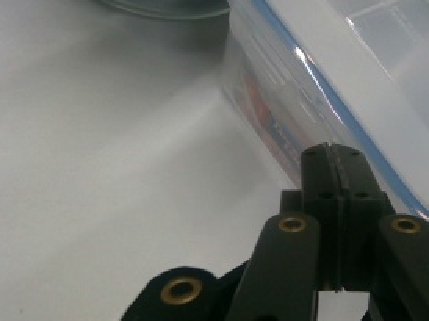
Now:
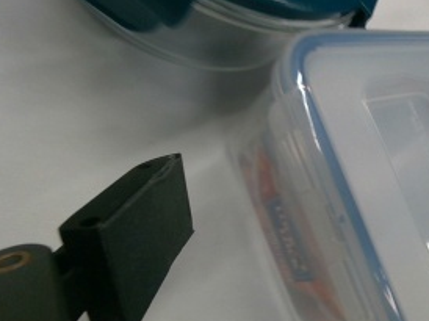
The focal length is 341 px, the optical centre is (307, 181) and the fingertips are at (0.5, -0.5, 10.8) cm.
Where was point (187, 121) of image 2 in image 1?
[183, 72]
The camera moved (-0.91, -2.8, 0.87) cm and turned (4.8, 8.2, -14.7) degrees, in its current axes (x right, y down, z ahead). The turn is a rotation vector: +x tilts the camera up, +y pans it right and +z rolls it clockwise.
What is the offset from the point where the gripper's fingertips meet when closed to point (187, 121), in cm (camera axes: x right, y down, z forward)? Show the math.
In image 1: (183, 72)
Lens distortion: small
With the camera's turn undone = (183, 72) rotated by (-4.8, -8.2, 14.7) degrees = (159, 62)
Parallax in y = 62 - 121 = -59 px
Pixels from centre = 62 - 181 = -119 px
Depth = (focal length * move down - pixels from centre * move ahead) / parallax = (341 * (-2.8) - (-119) * 0.87) / (-59) = (-954.8 - (-103.53)) / (-59) = -851.27 / (-59) = 14.4 cm
Right of the camera = (x - centre x) * depth / focal length = (187 - 307) * 14.4 / 341 = -5.1 cm
Down from the camera = (y - centre y) * depth / focal length = (121 - 181) * 14.4 / 341 = -2.5 cm
From the fingertips = (right, down, depth) - fingertips = (-5.1, -2.5, 14.4) - (0.5, -0.5, 10.8) = (-5.6, -2.0, 3.6) cm
Between the fingers? no
